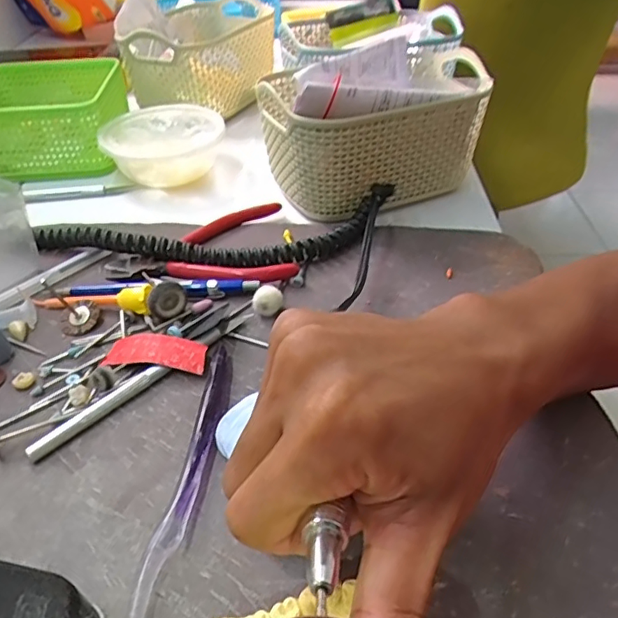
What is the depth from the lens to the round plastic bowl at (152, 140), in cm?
48.8
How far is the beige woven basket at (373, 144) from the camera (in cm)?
45.5
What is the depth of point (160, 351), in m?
0.306
